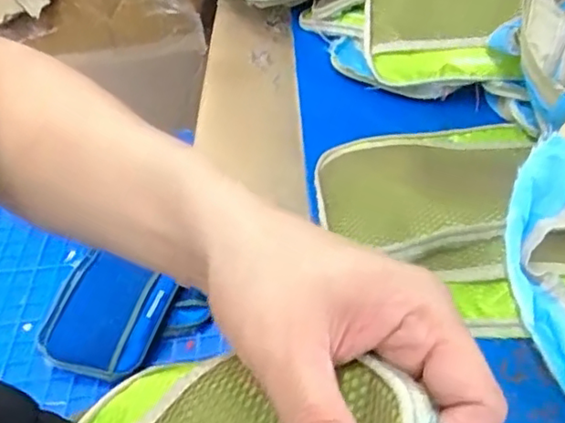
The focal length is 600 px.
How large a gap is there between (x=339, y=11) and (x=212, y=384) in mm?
444

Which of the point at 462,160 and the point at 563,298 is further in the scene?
the point at 462,160

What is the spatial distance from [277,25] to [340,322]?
0.540 m

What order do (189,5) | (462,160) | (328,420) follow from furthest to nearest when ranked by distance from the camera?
(189,5), (462,160), (328,420)

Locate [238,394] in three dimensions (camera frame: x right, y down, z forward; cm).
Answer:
(-1.5, 6.8, 23.0)

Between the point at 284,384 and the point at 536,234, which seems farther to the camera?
the point at 536,234

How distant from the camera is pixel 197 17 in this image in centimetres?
97.5

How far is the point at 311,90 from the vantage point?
0.675m

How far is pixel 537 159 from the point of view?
34.9cm

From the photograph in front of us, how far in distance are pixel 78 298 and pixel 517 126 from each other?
2.076 ft

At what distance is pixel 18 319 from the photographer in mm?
841

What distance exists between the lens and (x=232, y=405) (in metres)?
0.229

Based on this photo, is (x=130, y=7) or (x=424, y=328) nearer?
(x=424, y=328)

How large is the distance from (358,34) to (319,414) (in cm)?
45.0

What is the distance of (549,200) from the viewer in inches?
13.75

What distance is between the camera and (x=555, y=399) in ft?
1.075

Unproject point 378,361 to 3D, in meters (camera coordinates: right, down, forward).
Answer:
(0.035, 0.054, 0.218)

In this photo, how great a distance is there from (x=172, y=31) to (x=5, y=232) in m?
0.396

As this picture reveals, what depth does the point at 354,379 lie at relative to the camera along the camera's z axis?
221mm

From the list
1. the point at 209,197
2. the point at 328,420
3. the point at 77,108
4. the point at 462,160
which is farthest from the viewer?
the point at 462,160

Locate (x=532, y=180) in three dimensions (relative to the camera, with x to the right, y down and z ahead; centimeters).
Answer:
(15.1, -1.8, 34.8)

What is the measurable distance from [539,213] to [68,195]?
265mm

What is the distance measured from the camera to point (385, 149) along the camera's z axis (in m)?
0.443
